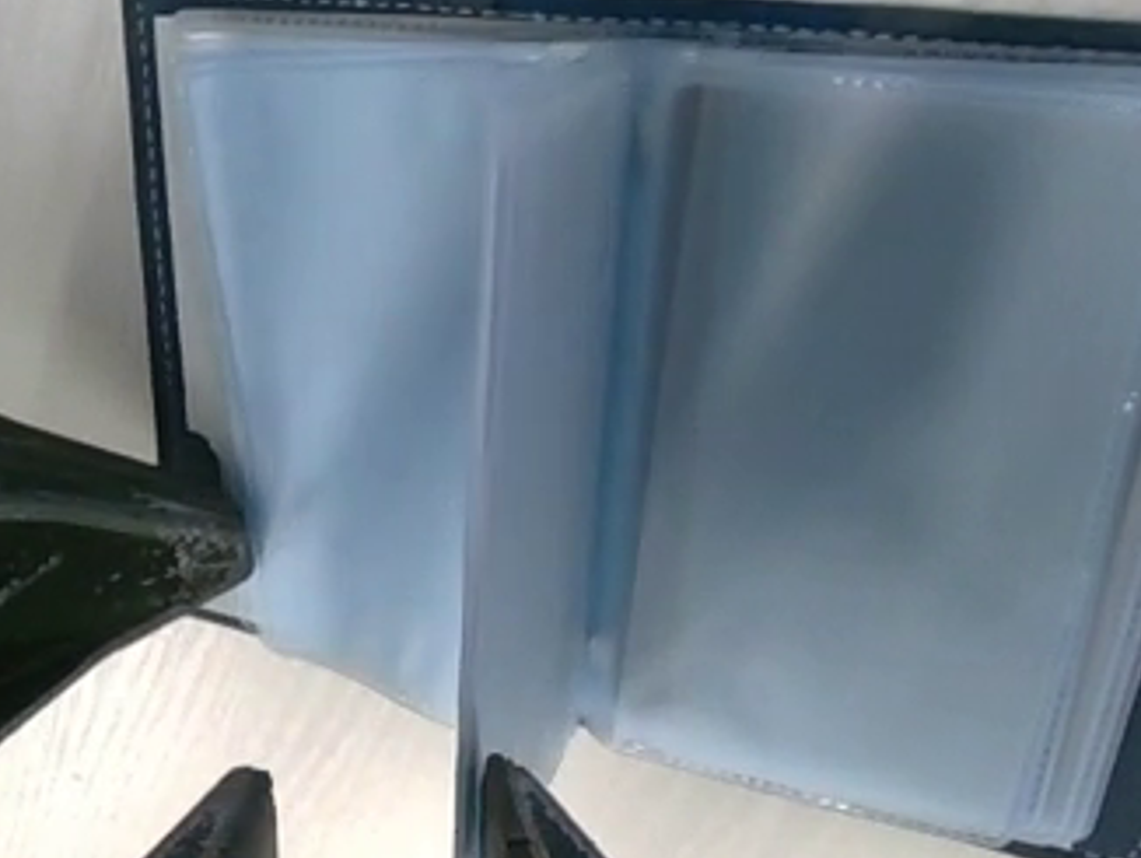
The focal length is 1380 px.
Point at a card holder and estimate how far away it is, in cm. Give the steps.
Pixel: (799, 400)
Edges: (778, 4), (810, 795)
Size in the image = √((810 − 778)² + (795 − 4)²) = 792 px
Physical size ≈ 10.2 cm
Distance from the camera = focal length × physical size ÷ size in the image = 1380 × 10.2 ÷ 792 = 17.8 cm
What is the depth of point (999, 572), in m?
0.167
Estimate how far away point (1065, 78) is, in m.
0.147
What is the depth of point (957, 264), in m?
0.156
